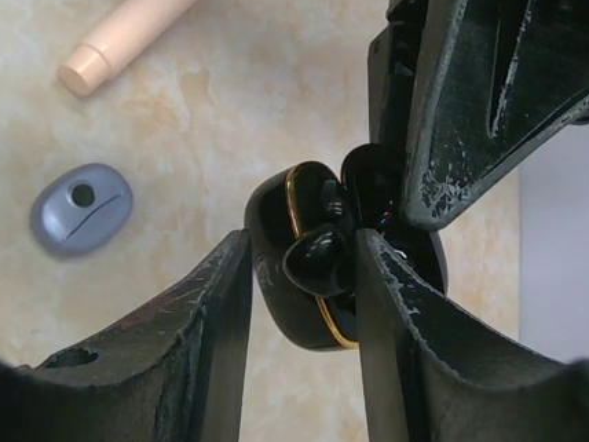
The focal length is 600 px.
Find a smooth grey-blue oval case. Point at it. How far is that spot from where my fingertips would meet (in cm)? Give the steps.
Where the fingertips would meet: at (303, 250), depth ≈ 14.9 cm
Smooth grey-blue oval case: at (81, 208), depth ≈ 35.0 cm
Forward = object depth - fingertip depth = 35.0 - 14.9 = 20.1 cm
Right of the fingertips ≈ -13.6 cm
Down from the fingertips ≈ 0.3 cm
Total distance = √(forward² + right² + down²) = √(20.1² + (-13.6)² + 0.3²) = 24.3 cm
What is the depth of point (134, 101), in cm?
41.7
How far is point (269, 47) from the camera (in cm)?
51.4
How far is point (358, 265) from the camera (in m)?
0.137
